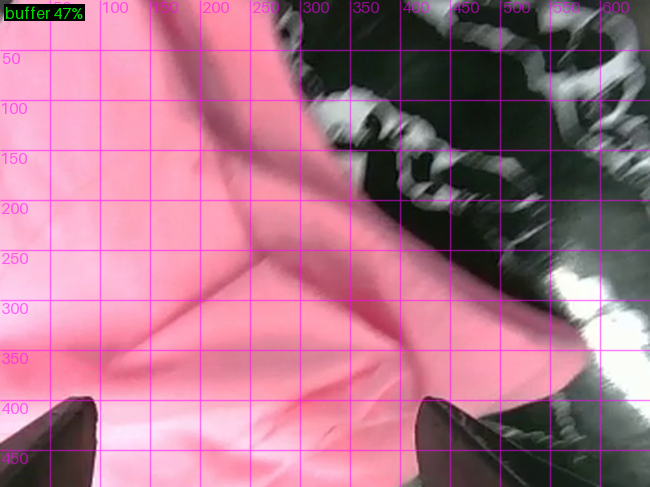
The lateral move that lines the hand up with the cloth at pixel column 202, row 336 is 18 mm left.
